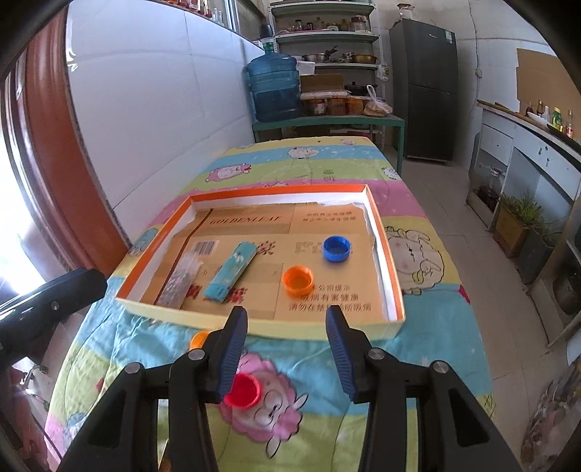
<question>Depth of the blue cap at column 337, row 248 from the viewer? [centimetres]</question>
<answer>25.0 centimetres</answer>
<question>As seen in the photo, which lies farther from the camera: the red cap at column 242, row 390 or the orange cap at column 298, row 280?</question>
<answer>The orange cap</answer>
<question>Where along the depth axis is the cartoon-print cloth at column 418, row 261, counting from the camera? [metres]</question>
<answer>0.229 metres</answer>
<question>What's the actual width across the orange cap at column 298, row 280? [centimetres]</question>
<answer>3.3 centimetres</answer>
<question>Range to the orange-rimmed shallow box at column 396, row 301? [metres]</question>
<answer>0.172 metres</answer>
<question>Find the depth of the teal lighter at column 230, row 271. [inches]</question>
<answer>9.3 inches</answer>
